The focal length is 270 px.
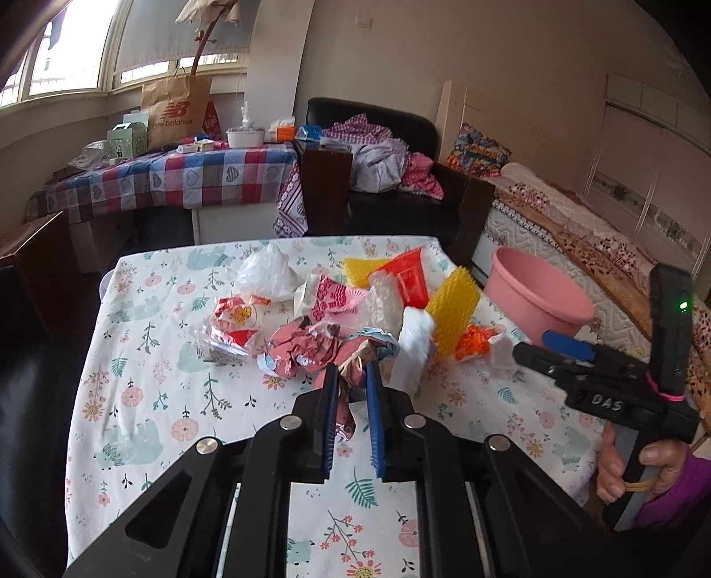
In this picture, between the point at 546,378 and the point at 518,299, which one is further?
the point at 518,299

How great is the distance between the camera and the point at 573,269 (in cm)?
80.4

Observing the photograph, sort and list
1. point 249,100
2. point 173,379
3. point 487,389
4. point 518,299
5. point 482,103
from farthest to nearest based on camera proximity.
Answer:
point 482,103 > point 249,100 > point 518,299 > point 487,389 > point 173,379

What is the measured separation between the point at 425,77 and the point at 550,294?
1.652m

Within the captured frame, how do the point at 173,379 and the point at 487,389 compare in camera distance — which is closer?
the point at 173,379

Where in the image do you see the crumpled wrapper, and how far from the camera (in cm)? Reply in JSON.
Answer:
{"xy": [302, 351], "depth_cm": 18.0}

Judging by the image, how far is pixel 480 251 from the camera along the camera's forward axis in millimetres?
1319

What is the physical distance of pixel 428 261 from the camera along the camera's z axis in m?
0.433

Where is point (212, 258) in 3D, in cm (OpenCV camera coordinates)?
(-18.8, -5.7, 32.8)

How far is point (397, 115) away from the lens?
4.333 ft

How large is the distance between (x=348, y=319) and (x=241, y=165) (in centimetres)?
84.1

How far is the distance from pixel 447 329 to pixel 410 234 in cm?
94.6

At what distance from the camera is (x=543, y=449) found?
18.2cm

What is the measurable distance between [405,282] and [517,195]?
1.364m

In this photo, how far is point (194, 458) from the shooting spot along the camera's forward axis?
2.21 inches

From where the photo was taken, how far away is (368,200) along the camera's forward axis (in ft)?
3.411

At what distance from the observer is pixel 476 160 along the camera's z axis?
1430 mm

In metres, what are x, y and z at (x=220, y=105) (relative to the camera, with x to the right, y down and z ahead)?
(-0.775, -1.144, 1.152)
